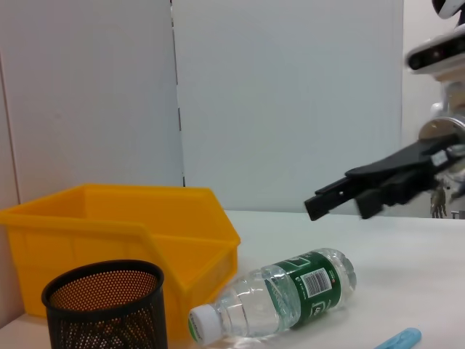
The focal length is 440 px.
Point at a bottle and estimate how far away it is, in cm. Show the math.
Location: (280, 296)
Edges: (261, 268), (281, 330)
Size in pixels = √((281 − 261)² + (330 − 268)²) = 65 px
Real size ≈ 5.9 cm
Depth = focal length × real size / size in pixels = 440 × 5.9 / 65 = 39.9 cm
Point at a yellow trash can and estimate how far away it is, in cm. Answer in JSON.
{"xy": [178, 229], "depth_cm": 53.4}
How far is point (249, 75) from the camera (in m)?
0.806
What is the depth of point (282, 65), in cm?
78.5
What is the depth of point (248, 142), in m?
0.832
